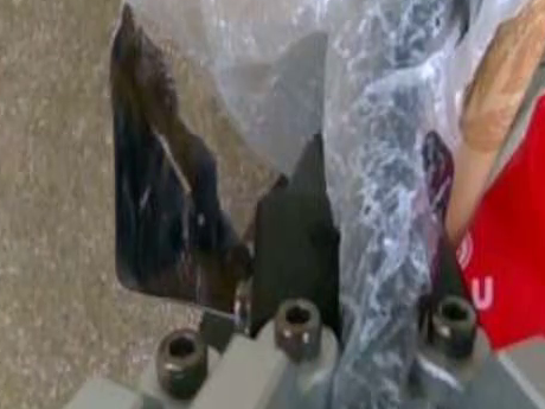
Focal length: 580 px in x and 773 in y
### Depth estimate for the spot at column 95, row 25, please. Give it in mm. No need to be exact. Digits only.
319

### Depth estimate for the spot at column 37, row 370, please. Give it in mm. No need to be exact. Digits only.
287

### Depth estimate for the spot at column 43, row 64, please. Give it in mm. No need to be exact. Digits only.
308

### Depth estimate for the spot at column 65, row 327, please. Give it in mm. No need to be exact. Digits only.
294

### Depth estimate for the spot at column 462, row 0, please. Give it in mm. No need to be exact. Digits only.
114

